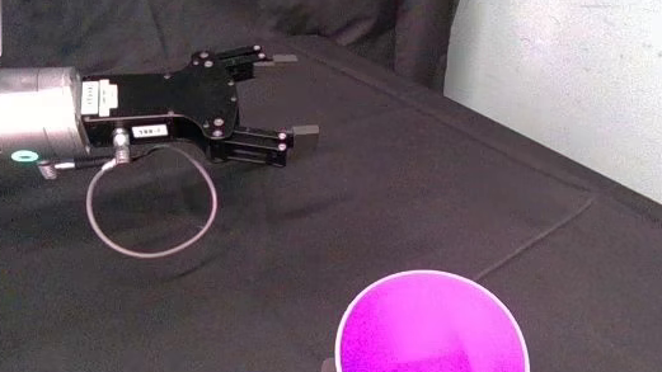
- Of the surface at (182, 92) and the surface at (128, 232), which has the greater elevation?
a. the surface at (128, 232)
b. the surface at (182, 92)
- b
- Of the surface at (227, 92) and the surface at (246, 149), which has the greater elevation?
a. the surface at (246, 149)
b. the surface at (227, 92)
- b
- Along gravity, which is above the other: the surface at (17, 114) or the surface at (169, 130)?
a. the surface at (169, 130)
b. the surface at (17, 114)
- b
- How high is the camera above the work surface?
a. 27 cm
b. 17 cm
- a
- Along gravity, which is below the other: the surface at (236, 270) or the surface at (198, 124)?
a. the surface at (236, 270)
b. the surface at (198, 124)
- a
